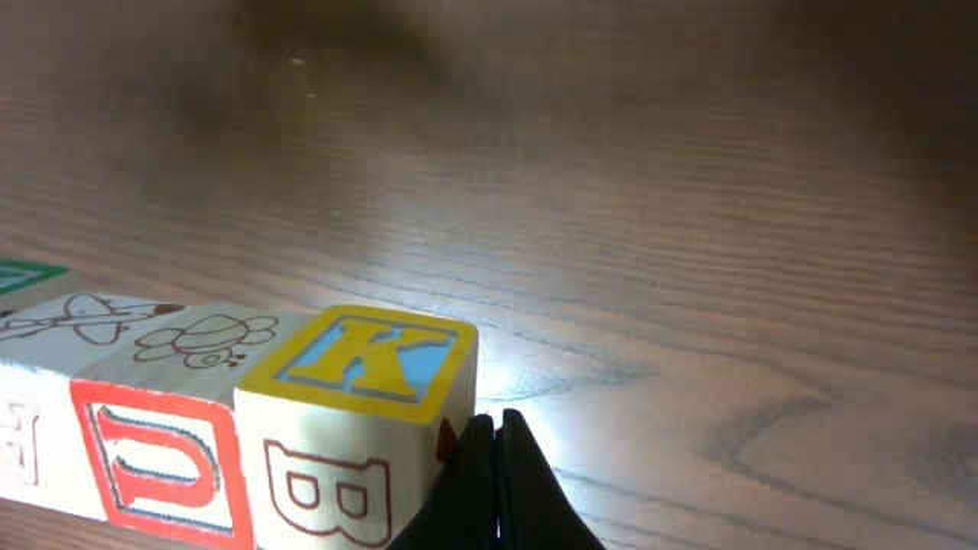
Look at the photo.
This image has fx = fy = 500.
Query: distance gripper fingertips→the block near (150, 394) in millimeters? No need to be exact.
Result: ~60 mm.
